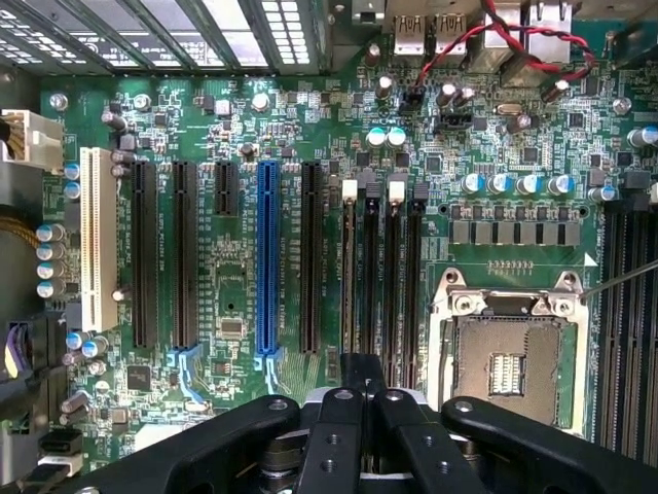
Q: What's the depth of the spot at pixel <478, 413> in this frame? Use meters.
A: 0.101 meters.
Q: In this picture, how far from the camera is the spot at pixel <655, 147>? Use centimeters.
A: 18.9 centimeters.
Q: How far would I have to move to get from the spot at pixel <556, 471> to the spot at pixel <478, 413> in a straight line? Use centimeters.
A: 2.2 centimeters.
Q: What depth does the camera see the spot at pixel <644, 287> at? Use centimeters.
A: 19.1 centimeters.
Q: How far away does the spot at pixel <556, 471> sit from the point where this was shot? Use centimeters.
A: 8.2 centimeters.
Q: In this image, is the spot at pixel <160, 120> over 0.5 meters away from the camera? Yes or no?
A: No.
